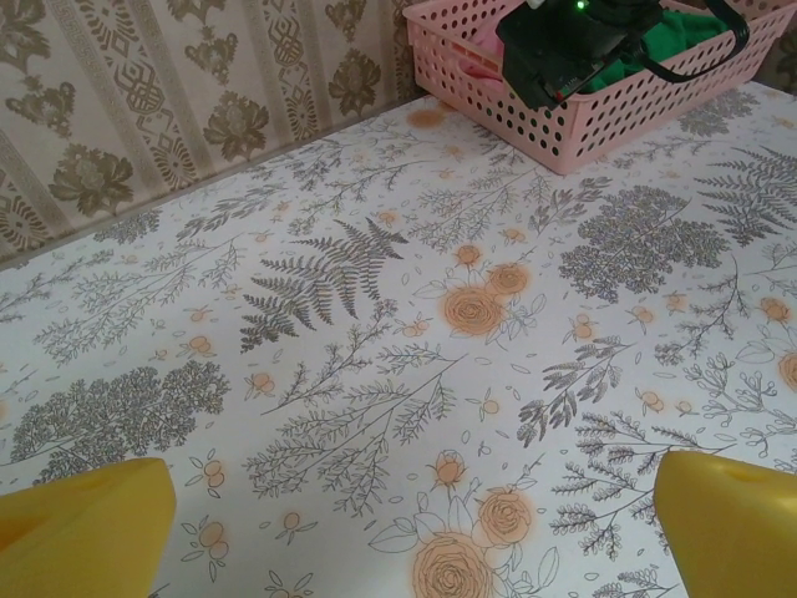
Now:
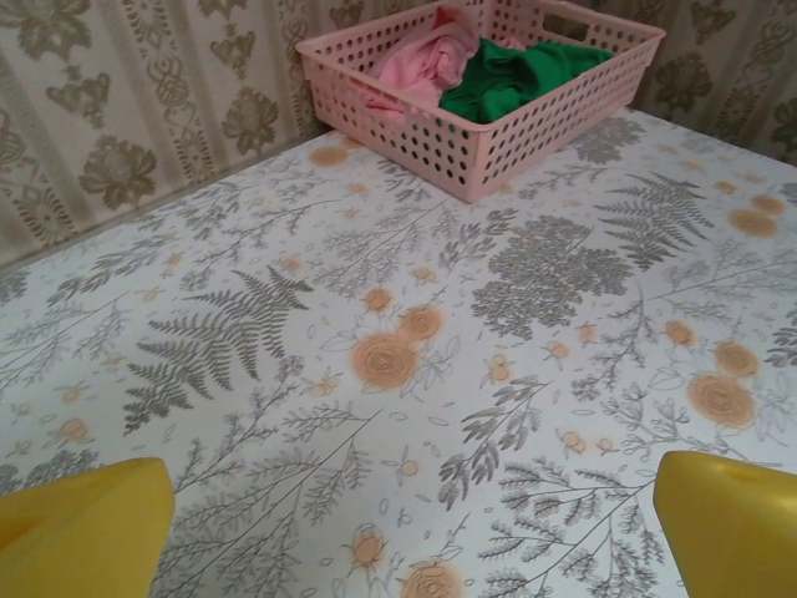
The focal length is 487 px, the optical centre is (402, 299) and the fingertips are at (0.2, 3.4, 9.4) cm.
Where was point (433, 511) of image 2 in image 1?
[512, 446]
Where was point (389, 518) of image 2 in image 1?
[470, 448]
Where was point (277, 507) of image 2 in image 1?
[370, 427]
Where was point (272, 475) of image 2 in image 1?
[366, 399]
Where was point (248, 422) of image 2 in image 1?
[346, 353]
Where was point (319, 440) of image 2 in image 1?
[409, 374]
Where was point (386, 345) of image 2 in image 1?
[474, 297]
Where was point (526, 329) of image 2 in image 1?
[612, 293]
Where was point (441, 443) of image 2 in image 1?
[522, 388]
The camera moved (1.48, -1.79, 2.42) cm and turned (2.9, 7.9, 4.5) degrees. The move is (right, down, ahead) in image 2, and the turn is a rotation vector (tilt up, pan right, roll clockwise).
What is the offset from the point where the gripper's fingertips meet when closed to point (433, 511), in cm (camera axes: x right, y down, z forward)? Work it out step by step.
Same point in image 1: (512, 446)
Lens distortion: small
With the camera's turn undone = (512, 446) rotated by (-2.9, -7.9, -4.5) degrees = (456, 463)
Shift in y = 463 − 511 = -48 px
Pixels from centre = 463 − 299 = 164 px
Depth = (focal length × move down − pixels from centre × move ahead) / shift = (487 × (-1.79) − 164 × 2.42) / (-48) = (-871.73 − 396.88) / (-48) = -1268.61 / (-48) = 26.4 cm
Right of the camera = (x − centre x) × depth / focal length = (433 − 402) × 26.4 / 487 = 1.7 cm
Down from the camera = (y − centre y) × depth / focal length = (511 − 299) × 26.4 / 487 = 11.5 cm
From the fingertips = (right, down, depth) − fingertips = (1.7, 11.5, 26.4) − (0.2, 3.4, 9.4) = (1.5, 8.1, 17.0) cm
Would the fingertips close on that exact spot? no
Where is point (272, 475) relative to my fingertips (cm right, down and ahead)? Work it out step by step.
Same point in image 1: (366, 399)
Lens distortion: small
With the camera's turn undone = (366, 399) rotated by (-2.9, -7.9, -4.5) degrees = (306, 432)
Shift in y = 432 − 475 = -43 px
Pixels from centre = 432 − 299 = 133 px
Depth = (focal length × move down − pixels from centre × move ahead) / shift = (487 × (-1.79) − 133 × 2.42) / (-43) = (-871.73 − 321.86) / (-43) = -1193.59 / (-43) = 27.8 cm
Right of the camera = (x − centre x) × depth / focal length = (272 − 402) × 27.8 / 487 = -7.4 cm
Down from the camera = (y − centre y) × depth / focal length = (475 − 299) × 27.8 / 487 = 10.0 cm
From the fingertips = (right, down, depth) − fingertips = (-7.4, 10.0, 27.8) − (0.2, 3.4, 9.4) = (-7.6, 6.6, 18.4) cm
Would the fingertips close on that exact spot? no
